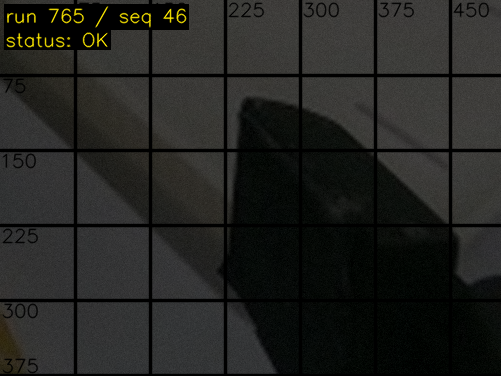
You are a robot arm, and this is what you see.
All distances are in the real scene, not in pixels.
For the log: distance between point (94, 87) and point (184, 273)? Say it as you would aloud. Seven centimetres.
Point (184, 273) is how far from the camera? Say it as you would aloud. Twenty-seven centimetres.
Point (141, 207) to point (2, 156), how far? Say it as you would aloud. Five centimetres.
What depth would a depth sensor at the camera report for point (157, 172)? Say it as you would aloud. Twenty-eight centimetres.
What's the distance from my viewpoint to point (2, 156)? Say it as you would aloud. Twenty-nine centimetres.
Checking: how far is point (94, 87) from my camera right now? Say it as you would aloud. Twenty-seven centimetres.
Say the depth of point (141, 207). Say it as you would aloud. Twenty-eight centimetres.
